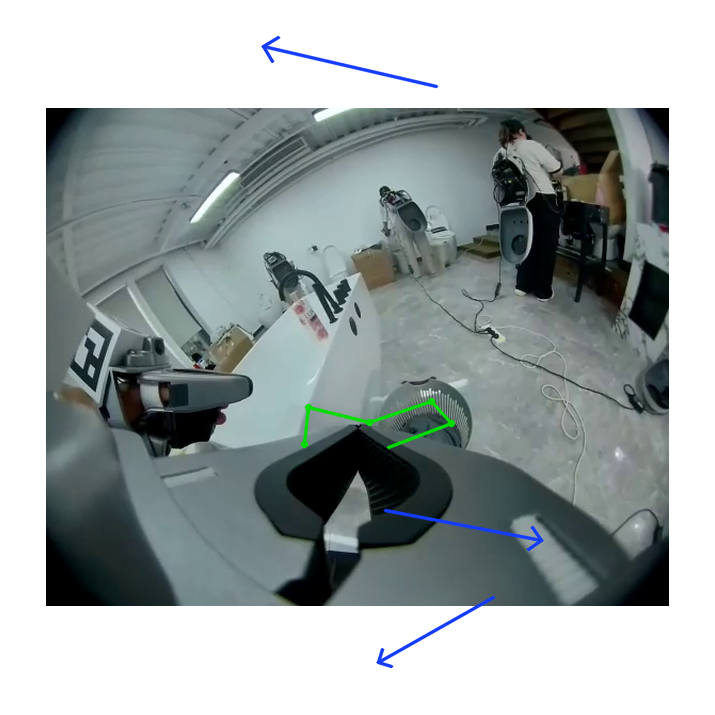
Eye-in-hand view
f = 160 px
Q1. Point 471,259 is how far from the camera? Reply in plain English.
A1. 1.94 metres from the camera.

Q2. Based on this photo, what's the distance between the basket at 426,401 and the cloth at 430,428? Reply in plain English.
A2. Roughly 0.13 metres in a straight line.

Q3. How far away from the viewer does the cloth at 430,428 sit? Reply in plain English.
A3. 0.57 metres or so.

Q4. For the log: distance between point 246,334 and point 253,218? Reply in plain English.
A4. 2.67 metres or so.

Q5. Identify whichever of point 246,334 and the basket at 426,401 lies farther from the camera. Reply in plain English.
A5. Point 246,334 sits farther back.

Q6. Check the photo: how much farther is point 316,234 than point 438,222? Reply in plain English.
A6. The gap is 0.45 metres.

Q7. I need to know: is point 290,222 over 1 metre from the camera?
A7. Yes.

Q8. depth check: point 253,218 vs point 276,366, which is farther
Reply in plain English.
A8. Point 253,218 is the more distant one.

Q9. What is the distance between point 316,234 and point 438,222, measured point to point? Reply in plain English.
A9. ~2.28 metres

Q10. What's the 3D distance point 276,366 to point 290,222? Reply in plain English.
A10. Just about 3.13 metres.

